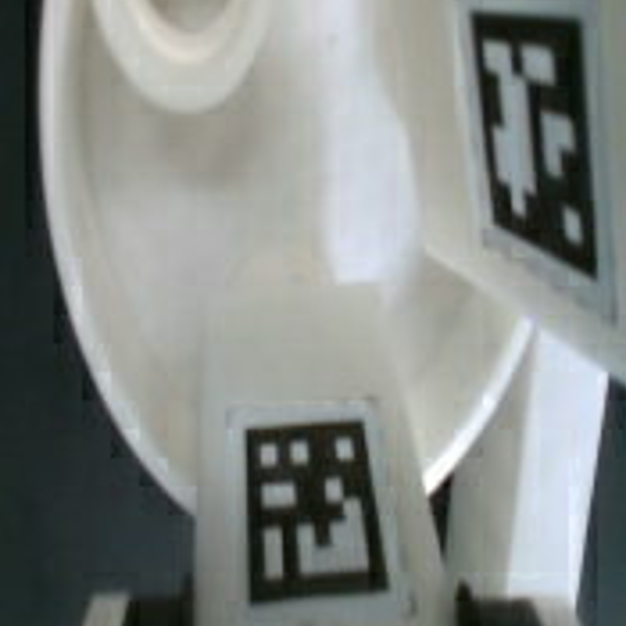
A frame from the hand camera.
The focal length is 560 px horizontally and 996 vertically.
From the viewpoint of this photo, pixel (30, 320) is 132 millimeters away.
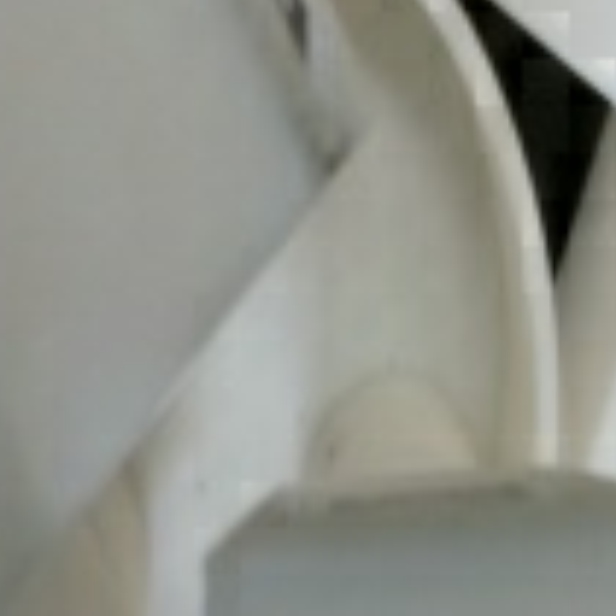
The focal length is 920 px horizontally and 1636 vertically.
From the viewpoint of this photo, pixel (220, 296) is 64 millimeters away.
